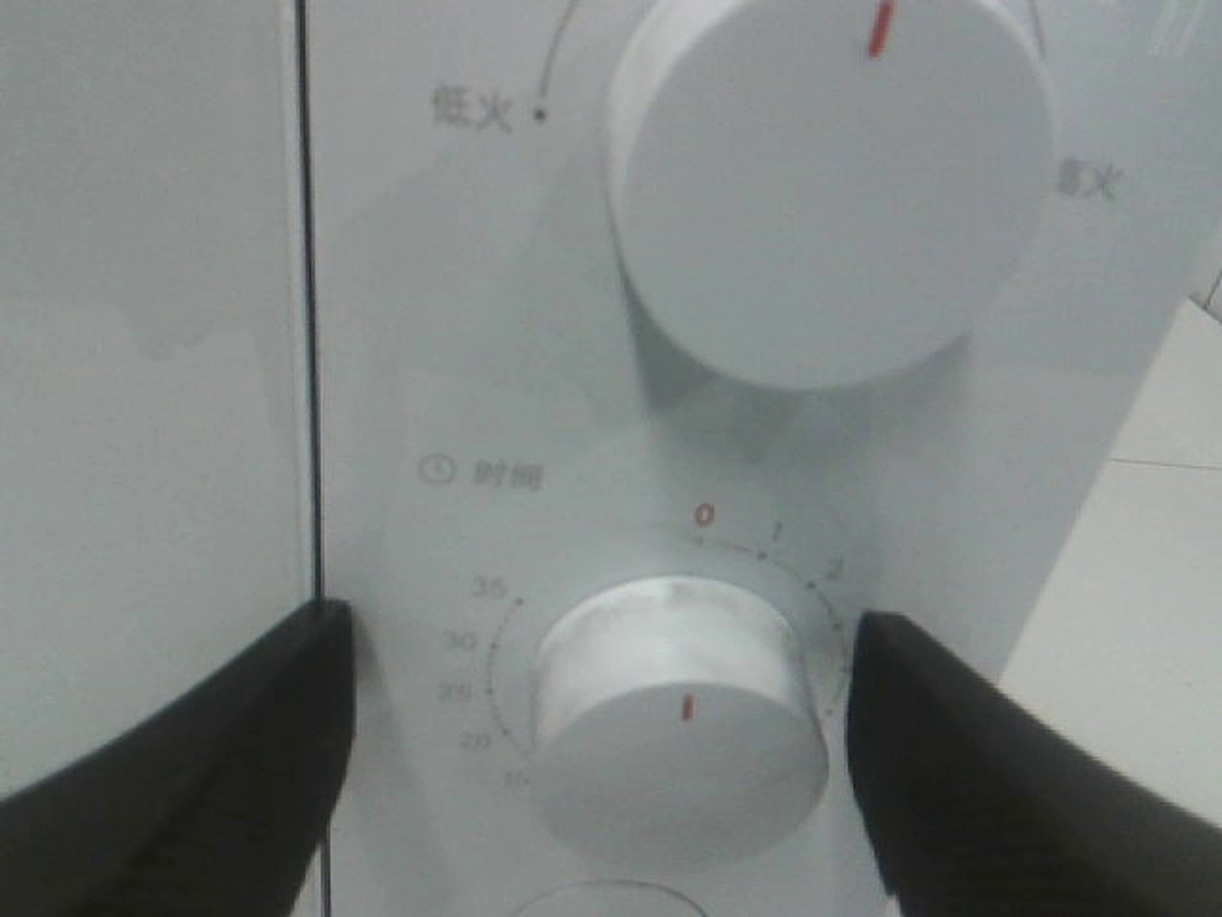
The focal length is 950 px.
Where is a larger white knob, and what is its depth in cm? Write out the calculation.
Pixel: (831, 182)
Endpoints: (610, 196), (1045, 196)
Apparent size = 1045 - 610 = 435 px
Real size ≈ 3.6 cm
Distance from the camera = focal length · real size / apparent size = 950 · 3.6 / 435 = 7.9 cm
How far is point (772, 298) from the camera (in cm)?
8.3
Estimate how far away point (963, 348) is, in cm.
10.5
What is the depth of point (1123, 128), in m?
0.094
